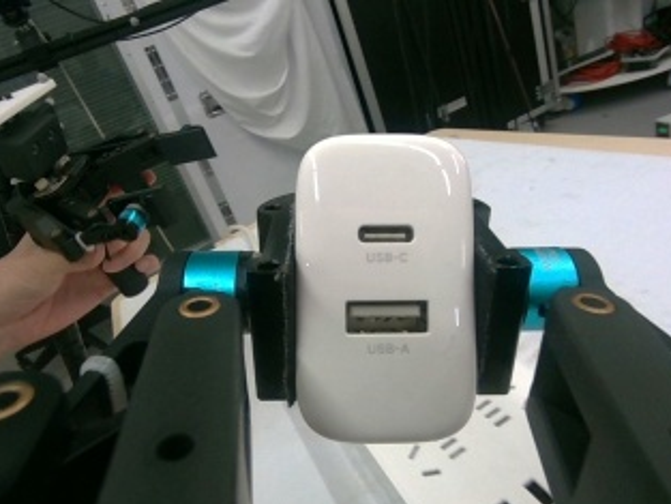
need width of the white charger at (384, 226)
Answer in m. 0.035m
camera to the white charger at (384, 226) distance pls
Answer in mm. 94mm
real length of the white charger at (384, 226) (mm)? 62mm
